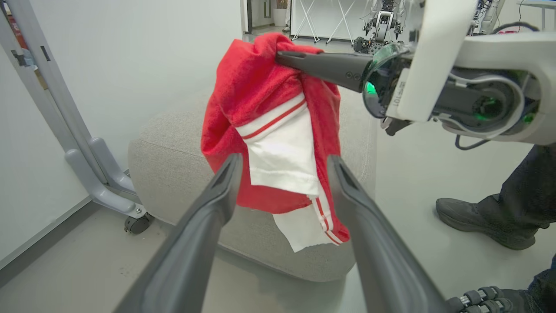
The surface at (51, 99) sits 0.51 meters from the camera.
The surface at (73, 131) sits 0.57 meters from the camera.
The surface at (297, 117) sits 0.20 meters from the camera.
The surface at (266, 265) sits 0.49 meters from the camera.
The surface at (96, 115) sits 0.62 meters from the camera.
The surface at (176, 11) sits 0.80 meters from the camera.
